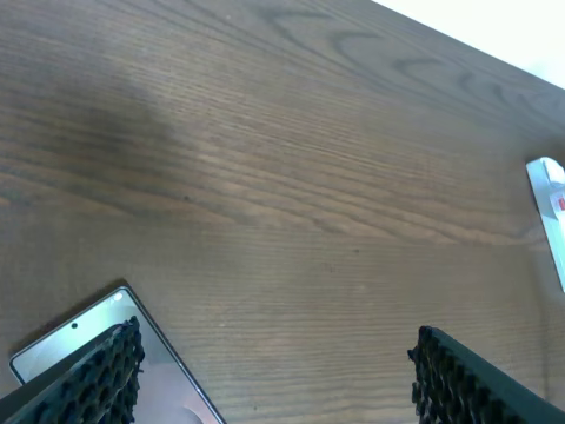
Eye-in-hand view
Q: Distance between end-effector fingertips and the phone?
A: ~208 mm
